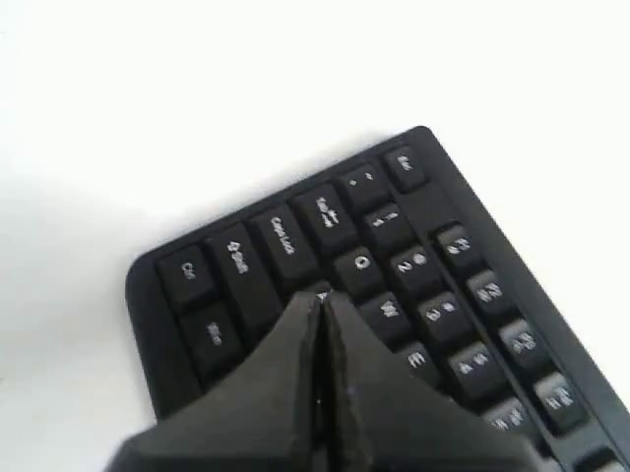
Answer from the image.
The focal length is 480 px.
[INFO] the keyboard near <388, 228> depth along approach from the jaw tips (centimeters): 7
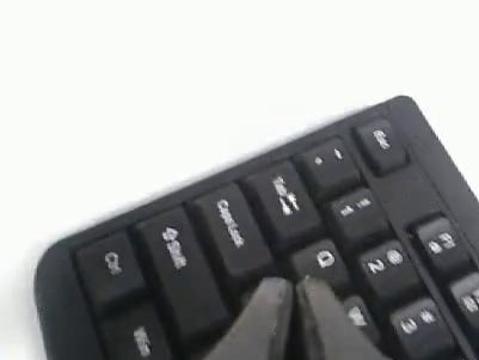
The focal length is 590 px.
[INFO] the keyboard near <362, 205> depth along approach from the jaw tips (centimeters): 7
